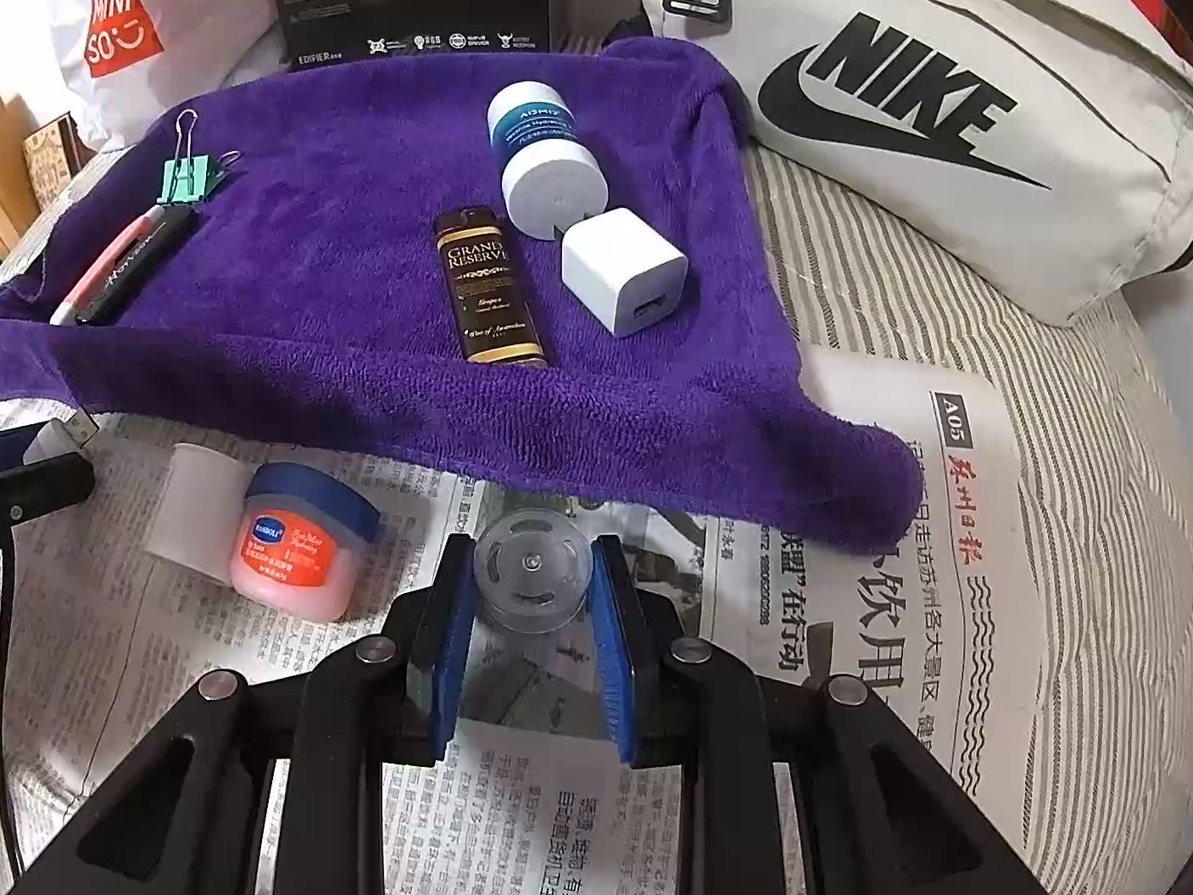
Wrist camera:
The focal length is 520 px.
(1) Scanning sideways across the image, starting from which edge, right or left, would the pink Vaseline jar turn up sooner?
Solution: left
(2) To crop this photo so the pink Vaseline jar is cut out but the blue-and-white bottle at pixel <541, 159> stays in, which side should be trimmed: left or right?
Solution: left
